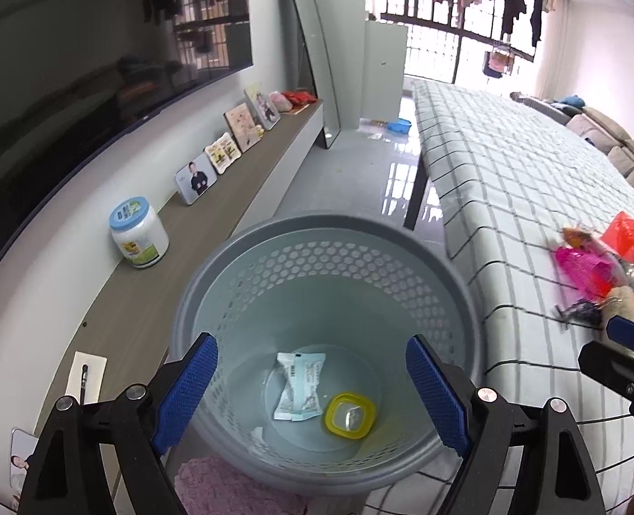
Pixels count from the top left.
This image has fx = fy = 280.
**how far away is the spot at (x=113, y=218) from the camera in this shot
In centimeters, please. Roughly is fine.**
58 centimeters.

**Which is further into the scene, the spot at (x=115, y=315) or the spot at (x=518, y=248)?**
The spot at (x=115, y=315).

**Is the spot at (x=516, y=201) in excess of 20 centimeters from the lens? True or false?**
True.

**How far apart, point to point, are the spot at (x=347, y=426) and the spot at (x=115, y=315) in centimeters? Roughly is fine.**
60 centimeters.

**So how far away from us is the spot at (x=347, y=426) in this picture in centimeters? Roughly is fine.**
36 centimeters.

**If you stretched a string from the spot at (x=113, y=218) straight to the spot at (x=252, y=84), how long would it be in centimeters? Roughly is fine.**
98 centimeters.

